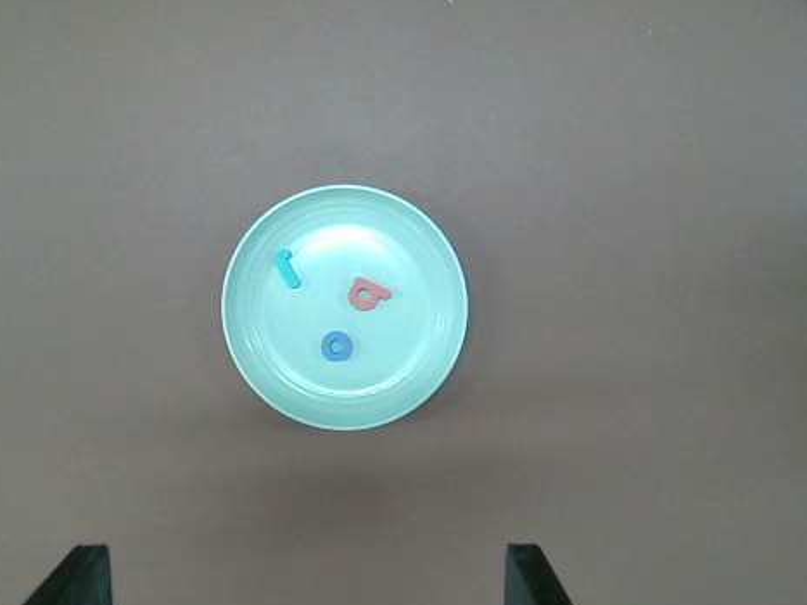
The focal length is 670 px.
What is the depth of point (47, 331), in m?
0.57
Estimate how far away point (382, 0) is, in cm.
53.9
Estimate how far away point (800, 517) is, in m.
0.57
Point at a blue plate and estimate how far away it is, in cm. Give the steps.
Position in the image: (344, 286)
Edges: (257, 220), (431, 394)
Span in pixels = sqrt((431 - 257)^2 + (394 - 220)^2) = 246 px
Physical span ≈ 19.6 cm
Depth = focal length * physical span / span in pixels = 670 * 19.6 / 246 = 53.4 cm
